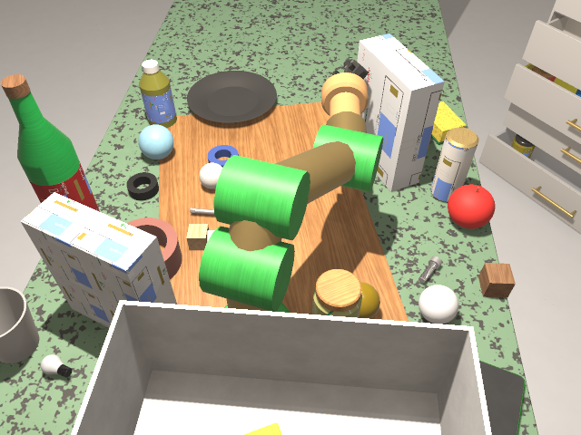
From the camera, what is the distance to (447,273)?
826mm

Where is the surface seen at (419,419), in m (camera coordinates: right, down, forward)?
(0.168, 0.262, 0.667)

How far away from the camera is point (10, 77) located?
665mm

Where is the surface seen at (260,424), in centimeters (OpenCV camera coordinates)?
(-3.9, 26.7, 66.2)

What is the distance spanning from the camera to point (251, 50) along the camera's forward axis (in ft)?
4.21

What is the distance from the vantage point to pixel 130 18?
8.996 feet

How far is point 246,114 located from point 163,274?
1.721ft

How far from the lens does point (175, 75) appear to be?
3.961ft

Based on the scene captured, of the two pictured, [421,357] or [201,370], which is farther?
[201,370]

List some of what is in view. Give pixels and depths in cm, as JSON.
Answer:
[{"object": "bulb", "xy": [54, 366], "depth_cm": 69.6}, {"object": "ball", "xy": [210, 175], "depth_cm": 91.8}]

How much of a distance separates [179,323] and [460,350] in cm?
32.9

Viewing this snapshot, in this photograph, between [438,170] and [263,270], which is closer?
[263,270]

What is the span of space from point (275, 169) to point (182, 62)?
77.5cm

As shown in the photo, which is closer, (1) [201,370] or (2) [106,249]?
(2) [106,249]

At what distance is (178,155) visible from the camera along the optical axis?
101.6 centimetres

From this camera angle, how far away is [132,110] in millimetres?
1118

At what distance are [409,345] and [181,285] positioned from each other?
0.38 meters

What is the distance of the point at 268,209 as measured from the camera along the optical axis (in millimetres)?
571
